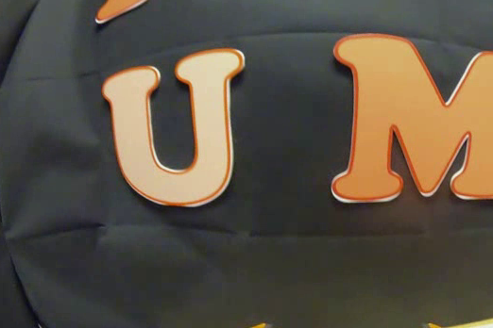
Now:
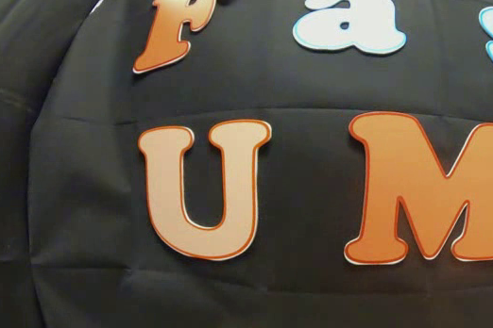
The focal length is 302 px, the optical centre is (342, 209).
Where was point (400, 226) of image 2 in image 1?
[394, 158]
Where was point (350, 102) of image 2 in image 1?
[335, 26]
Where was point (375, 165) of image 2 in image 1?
[364, 91]
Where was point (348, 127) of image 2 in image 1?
[333, 51]
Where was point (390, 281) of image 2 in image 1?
[383, 220]
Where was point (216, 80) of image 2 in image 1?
[184, 13]
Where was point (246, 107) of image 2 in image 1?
[215, 38]
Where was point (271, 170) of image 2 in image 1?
[246, 101]
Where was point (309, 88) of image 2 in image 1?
[287, 11]
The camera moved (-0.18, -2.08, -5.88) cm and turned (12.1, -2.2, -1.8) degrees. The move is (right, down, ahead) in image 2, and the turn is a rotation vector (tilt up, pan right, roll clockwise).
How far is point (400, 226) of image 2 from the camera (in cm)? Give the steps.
Match in image 1: (394, 158)
Lens distortion: too large to triangulate
Depth by eye ≈ 54.7 cm
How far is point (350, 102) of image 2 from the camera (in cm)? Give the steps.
Match in image 1: (335, 26)
Lens distortion: too large to triangulate
Depth by eye ≈ 51.6 cm
